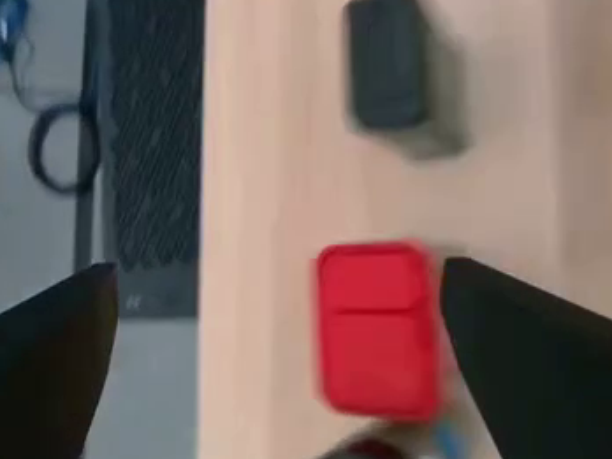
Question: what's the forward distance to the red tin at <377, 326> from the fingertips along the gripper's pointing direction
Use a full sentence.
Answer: The along-axis distance from the fingertips to the red tin at <377, 326> works out to 8.6 cm.

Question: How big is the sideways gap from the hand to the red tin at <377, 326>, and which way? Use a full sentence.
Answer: Measured sideways from the fingers, the position of the red tin at <377, 326> is 4.2 cm to the right.

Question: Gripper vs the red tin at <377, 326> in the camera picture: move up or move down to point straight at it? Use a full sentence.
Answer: Pointing the TCP at the red tin at <377, 326> means moving it in the image down.

